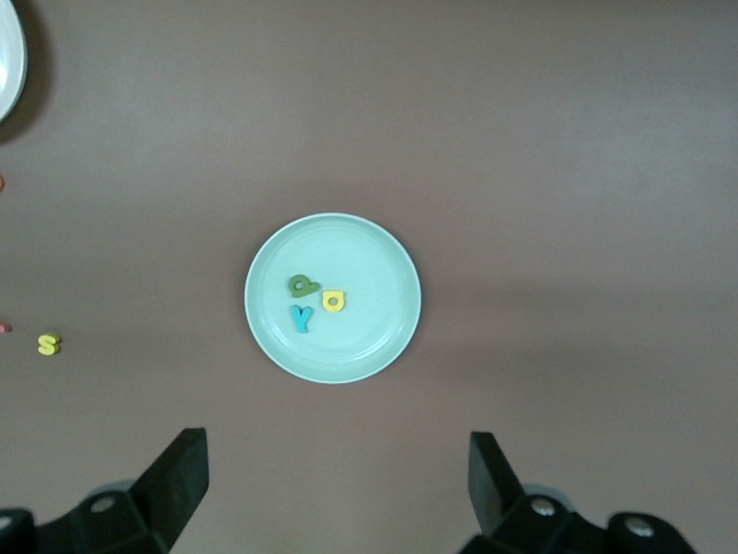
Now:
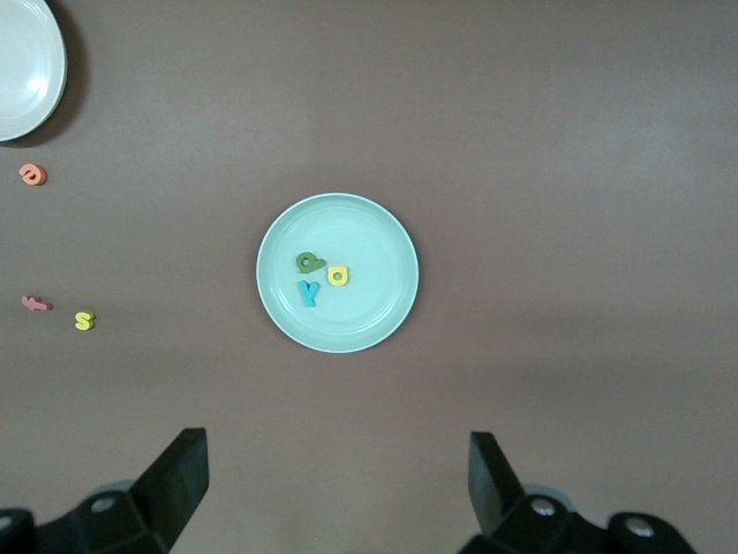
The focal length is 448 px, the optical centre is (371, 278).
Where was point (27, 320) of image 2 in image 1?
out of view
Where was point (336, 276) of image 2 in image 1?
[331, 301]
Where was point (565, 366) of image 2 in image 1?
[569, 396]
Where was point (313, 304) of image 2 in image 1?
[305, 330]
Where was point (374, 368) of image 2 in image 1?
[369, 398]
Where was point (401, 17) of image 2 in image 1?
[410, 22]
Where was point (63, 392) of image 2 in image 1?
[24, 423]
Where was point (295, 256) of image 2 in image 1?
[287, 279]
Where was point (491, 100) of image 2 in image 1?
[503, 116]
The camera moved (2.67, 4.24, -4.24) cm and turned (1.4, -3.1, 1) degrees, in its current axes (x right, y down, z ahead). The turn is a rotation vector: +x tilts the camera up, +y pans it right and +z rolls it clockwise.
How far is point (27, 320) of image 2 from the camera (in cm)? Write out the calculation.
In image 1: out of view, so can't triangulate
Depth by eye ≈ 59.4 cm
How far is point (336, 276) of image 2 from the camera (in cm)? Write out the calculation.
In image 1: (331, 301)
Lens distortion: small
With the camera's turn undone = (331, 301) rotated by (-1.4, 3.1, -1) degrees = (356, 312)
Disparity in y = 312 − 276 = 36 px
Pixels from centre = 312 − 278 = 34 px
Depth = (focal length × move down − pixels from centre × move ahead) / disparity = (448 × 4.24 − 34 × (-4.24)) / 36 = (1899.52 − (-144.16)) / 36 = 2043.68 / 36 = 56.8 cm
